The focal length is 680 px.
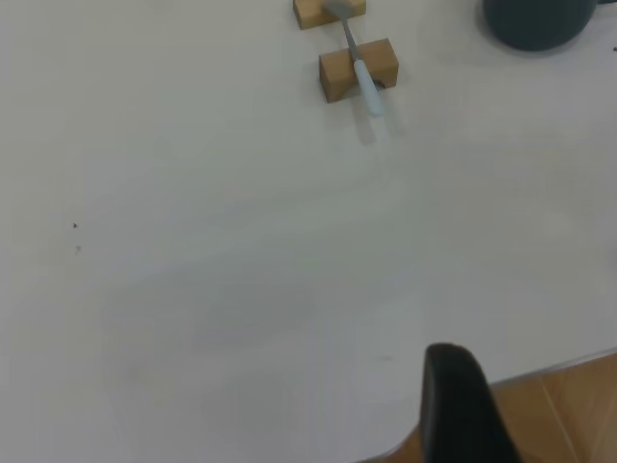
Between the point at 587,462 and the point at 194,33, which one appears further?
the point at 587,462

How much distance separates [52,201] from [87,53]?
0.503 feet

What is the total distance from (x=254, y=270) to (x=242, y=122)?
139mm

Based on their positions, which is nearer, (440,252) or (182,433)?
(182,433)

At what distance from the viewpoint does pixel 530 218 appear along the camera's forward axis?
0.524 metres

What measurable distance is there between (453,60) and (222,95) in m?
0.204

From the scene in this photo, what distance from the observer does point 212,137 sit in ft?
1.865

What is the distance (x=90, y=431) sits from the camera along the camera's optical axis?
0.461m

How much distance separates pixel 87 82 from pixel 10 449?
31.3 centimetres

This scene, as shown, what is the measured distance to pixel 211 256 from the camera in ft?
1.700

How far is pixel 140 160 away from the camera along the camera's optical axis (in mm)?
560

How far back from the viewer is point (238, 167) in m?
0.554

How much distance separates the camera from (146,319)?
0.496 m

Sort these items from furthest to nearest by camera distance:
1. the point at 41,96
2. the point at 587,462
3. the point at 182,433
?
1. the point at 587,462
2. the point at 41,96
3. the point at 182,433

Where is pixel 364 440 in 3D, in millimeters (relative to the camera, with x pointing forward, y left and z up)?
(453, -37, -140)

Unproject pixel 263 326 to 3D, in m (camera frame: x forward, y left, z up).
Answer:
(0.491, 0.033, -0.069)

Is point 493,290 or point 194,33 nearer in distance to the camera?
point 493,290

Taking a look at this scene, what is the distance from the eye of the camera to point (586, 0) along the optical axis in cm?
55.1

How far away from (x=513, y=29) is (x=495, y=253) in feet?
0.674

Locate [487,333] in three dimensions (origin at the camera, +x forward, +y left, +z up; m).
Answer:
(0.483, -0.127, -0.072)

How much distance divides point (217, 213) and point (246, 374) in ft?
0.434

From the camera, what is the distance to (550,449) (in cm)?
124.8

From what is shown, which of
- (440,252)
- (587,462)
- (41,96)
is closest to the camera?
(440,252)
